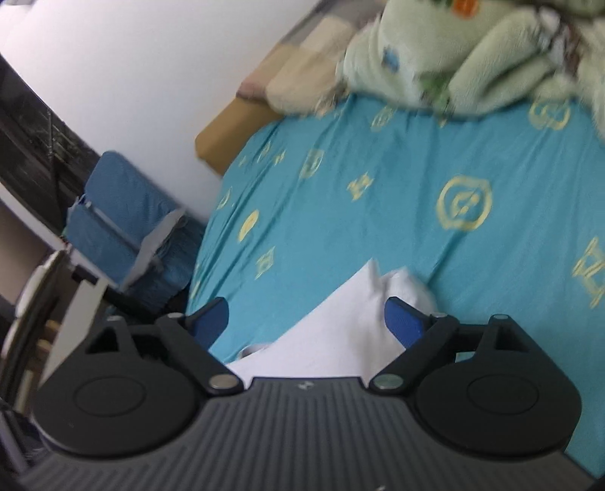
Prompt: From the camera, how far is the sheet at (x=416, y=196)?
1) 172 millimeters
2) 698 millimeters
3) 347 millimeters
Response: 3

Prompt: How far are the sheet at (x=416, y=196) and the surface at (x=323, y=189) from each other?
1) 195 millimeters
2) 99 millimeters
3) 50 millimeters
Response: 1

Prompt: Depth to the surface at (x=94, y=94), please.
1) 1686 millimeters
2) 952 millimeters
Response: 2

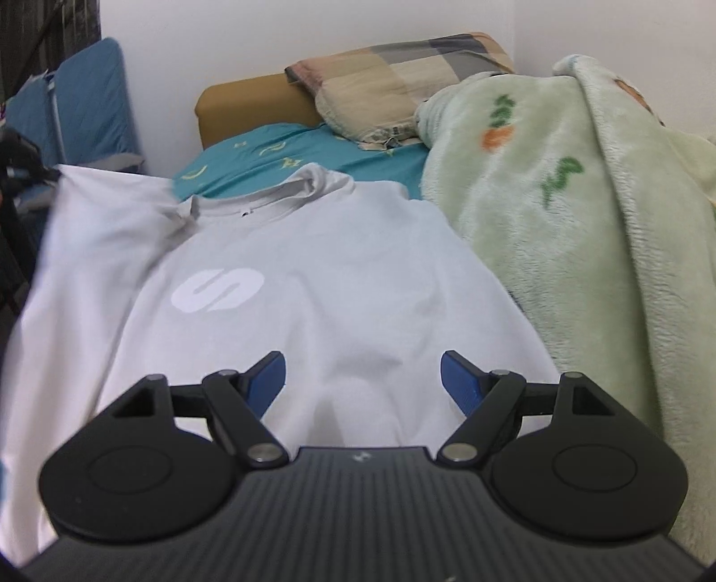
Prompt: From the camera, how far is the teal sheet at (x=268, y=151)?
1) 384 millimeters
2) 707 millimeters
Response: 2

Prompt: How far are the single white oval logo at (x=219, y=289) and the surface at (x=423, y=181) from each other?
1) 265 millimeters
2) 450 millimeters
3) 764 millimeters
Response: 1

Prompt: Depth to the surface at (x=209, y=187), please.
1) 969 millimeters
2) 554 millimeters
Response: 2

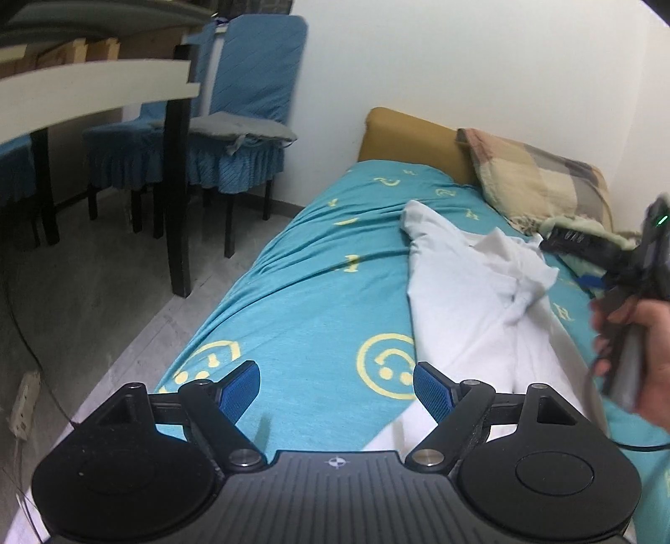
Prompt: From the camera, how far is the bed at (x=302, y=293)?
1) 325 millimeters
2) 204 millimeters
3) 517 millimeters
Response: 1

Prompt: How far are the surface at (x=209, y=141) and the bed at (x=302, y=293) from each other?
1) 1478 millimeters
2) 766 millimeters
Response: 2

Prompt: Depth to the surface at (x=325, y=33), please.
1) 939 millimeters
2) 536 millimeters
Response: 1

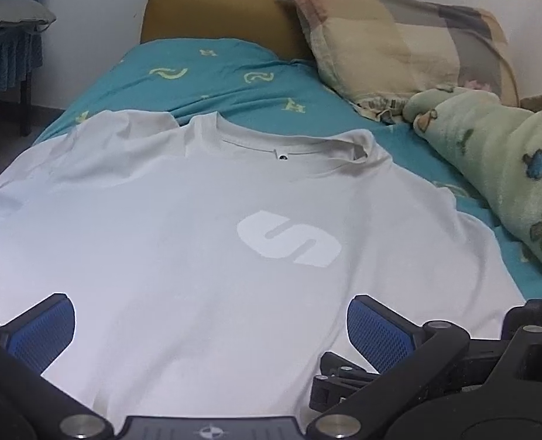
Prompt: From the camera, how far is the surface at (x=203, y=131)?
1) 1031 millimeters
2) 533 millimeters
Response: 2

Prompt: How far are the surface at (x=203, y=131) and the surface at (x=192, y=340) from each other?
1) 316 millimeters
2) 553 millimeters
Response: 1

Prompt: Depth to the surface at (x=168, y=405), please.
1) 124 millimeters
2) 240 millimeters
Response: 2

